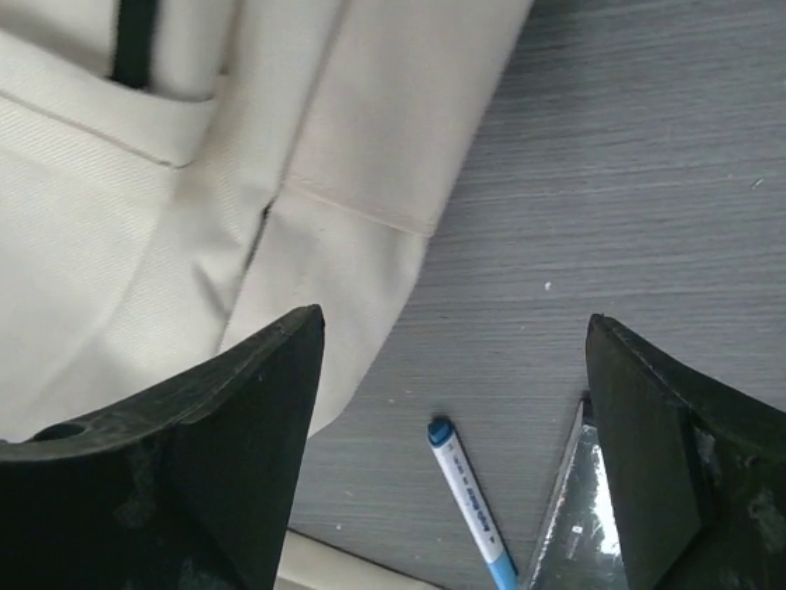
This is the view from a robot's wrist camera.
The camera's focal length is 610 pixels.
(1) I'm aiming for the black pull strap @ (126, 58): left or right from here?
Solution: left
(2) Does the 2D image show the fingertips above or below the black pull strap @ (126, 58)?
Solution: below
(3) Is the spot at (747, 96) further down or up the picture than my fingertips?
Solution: up
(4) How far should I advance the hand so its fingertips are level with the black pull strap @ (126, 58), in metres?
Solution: 0.051 metres
